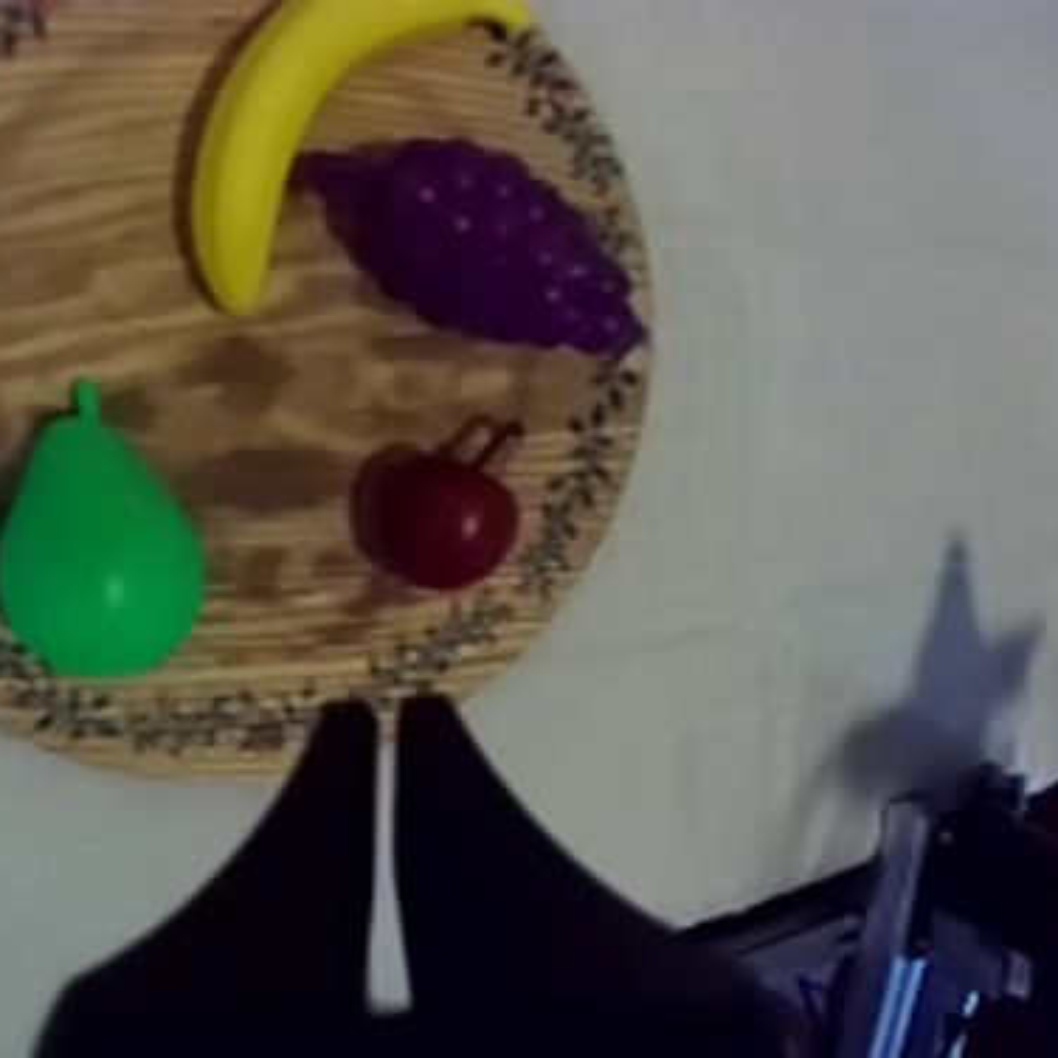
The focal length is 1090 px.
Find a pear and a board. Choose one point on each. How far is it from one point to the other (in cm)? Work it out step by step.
Pear: at (97, 550), depth ≈ 33.6 cm
Board: at (43, 251), depth ≈ 36.6 cm
Offset in the image plane ≈ 11.0 cm
Depth offset = 36.6 - 33.6 = 3.0 cm
Straight-line distance = sqrt(offset in the image plane^2 + depth offset^2) = sqrt(11.0^2 + 3.0^2) = 11.4 cm
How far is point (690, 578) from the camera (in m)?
0.488
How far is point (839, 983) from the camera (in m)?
0.563
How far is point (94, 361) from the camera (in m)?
0.379
